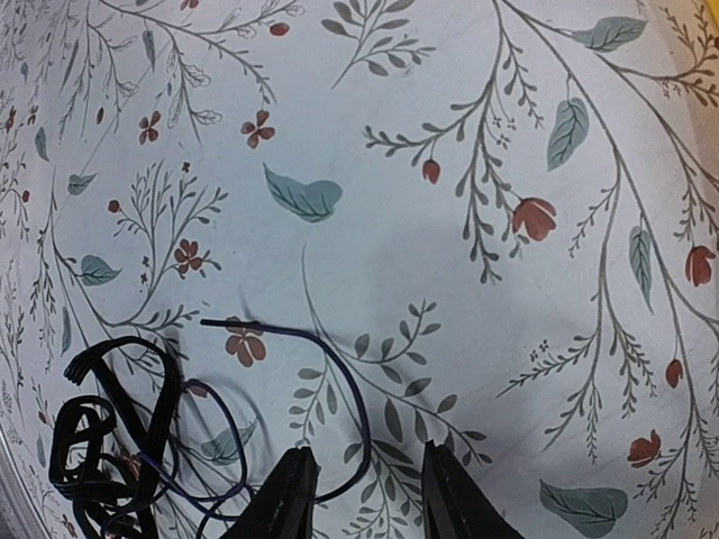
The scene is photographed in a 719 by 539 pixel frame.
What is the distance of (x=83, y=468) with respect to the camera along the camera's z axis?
123mm

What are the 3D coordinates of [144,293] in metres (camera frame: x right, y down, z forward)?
(-0.083, 0.010, 0.131)

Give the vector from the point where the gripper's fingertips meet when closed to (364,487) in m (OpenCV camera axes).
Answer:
(0.000, 0.017, 0.013)

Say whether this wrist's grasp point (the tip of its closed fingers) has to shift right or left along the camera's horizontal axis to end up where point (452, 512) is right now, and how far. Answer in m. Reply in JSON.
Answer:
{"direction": "right", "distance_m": 0.017}

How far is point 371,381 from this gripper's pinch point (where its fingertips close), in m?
0.024

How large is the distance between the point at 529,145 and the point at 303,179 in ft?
0.215

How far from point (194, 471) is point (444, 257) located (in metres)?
0.123

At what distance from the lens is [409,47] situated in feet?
0.334

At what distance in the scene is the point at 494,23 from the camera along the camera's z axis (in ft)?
0.309

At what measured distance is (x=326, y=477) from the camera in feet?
0.362

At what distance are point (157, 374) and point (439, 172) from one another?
12.4 cm

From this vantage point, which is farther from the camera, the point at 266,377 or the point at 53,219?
the point at 53,219

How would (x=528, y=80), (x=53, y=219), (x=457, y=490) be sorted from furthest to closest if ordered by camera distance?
(x=53, y=219), (x=528, y=80), (x=457, y=490)

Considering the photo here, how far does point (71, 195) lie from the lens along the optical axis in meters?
0.147

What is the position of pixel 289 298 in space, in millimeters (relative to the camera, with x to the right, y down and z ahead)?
(-21, 9, 113)

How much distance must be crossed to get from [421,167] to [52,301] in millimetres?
189

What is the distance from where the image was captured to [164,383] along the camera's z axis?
0.123 metres

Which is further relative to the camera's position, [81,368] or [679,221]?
[81,368]

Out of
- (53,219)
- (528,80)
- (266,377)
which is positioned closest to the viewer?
(528,80)

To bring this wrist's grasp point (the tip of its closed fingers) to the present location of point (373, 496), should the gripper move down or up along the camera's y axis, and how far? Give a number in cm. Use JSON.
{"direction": "down", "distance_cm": 2.0}

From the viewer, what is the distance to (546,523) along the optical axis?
91mm

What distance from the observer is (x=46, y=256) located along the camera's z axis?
155 mm

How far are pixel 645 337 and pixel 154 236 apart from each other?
0.165 m

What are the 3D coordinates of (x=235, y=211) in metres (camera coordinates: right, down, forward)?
(-0.041, -0.018, 0.118)

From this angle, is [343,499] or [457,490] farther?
[343,499]

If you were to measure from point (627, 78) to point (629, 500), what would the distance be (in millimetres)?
127

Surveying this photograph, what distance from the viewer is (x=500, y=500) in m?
0.095
